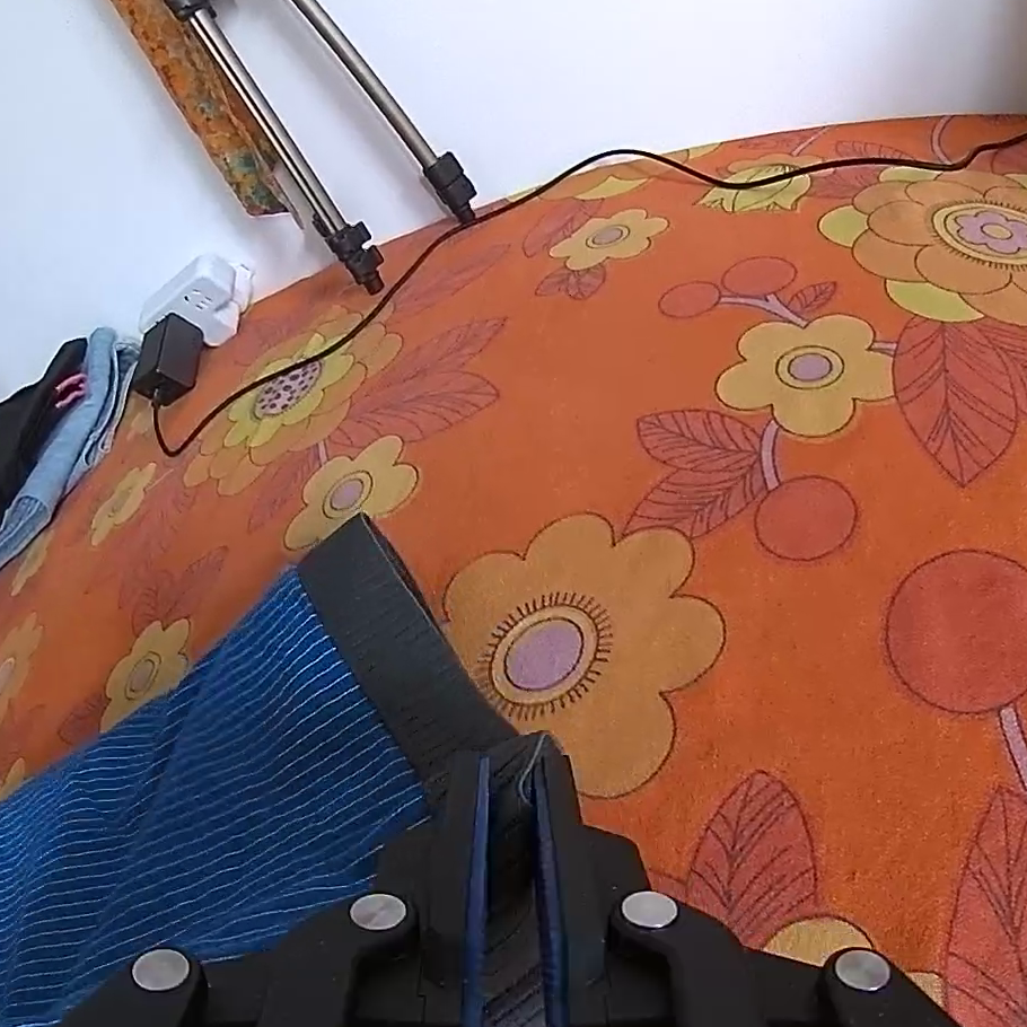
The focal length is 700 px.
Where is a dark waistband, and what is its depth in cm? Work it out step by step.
Pixel: (401, 655)
Endpoints: (356, 681), (438, 626)
Span in pixels = √((438 − 356)² + (681 − 626)²) = 99 px
True span ≈ 2.8 cm
Depth = focal length × true span ÷ span in pixels = 700 × 2.8 ÷ 99 = 19.8 cm
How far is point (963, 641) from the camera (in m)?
0.151
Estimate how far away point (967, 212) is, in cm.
23.9
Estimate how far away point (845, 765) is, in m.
0.150
